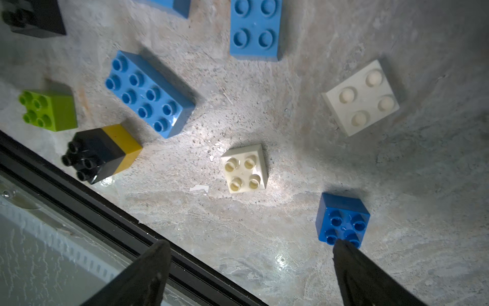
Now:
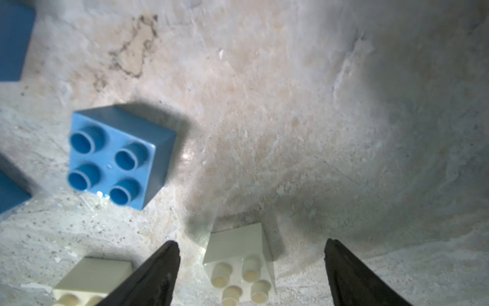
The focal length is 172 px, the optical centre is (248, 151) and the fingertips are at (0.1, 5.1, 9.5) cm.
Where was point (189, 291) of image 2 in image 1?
[310, 164]
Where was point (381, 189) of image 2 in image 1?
out of view
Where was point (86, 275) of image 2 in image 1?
[237, 151]
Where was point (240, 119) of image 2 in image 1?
out of view
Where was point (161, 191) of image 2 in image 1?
[277, 65]
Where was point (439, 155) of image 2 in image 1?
out of view
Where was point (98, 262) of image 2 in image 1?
[239, 148]
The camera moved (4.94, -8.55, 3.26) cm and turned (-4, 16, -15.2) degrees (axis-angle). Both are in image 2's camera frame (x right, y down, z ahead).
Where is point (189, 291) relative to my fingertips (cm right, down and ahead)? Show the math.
Same point in image 1: (310, 164)
Lens distortion: small
Corrected for the turn = (310, 164) rotated by (4, -16, 15.2) degrees = (256, 160)
Shift in y = 160 − 291 = -131 px
Pixels from centre = 160 − 151 = 9 px
Depth = (focal length × move down − pixels from centre × move ahead) ÷ shift = (172 × (-8.55) − 9 × 3.26) ÷ (-131) = (-1470.6 − 29.34) ÷ (-131) = -1499.94 ÷ (-131) = 11.4 cm
Right of the camera ≈ -4.0 cm
Down from the camera ≈ 8.7 cm
Offset = (right, down, depth) − fingertips = (-4.0, 8.7, 11.4) − (0.1, 5.1, 9.5) = (-4.1, 3.6, 1.9) cm
Would closing now pinch that exact spot? no
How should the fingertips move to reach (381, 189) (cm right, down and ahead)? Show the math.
Same point in image 1: out of view, so can't triangulate
Estimated depth ≈ 9.4 cm
Right of the camera = (x − centre x) × depth ÷ focal length = (381 − 248) × 9.4 ÷ 172 = 7.3 cm
Down from the camera = (y − centre y) × depth ÷ focal length = (189 − 151) × 9.4 ÷ 172 = 2.1 cm
Offset = (right, down, depth) − fingertips = (7.3, 2.1, 9.4) − (0.1, 5.1, 9.5) = (7.2, -3.0, -0.1) cm
Would closing now pinch that exact spot? no
